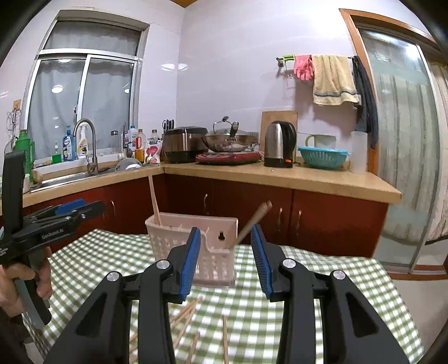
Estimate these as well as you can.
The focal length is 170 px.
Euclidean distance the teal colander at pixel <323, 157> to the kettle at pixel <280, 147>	22 cm
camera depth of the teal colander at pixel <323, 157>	73 cm
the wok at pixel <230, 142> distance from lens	90 cm
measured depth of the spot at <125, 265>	38 cm
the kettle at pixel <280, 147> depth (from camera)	77 cm
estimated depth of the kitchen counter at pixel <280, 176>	58 cm
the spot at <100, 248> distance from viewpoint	43 cm
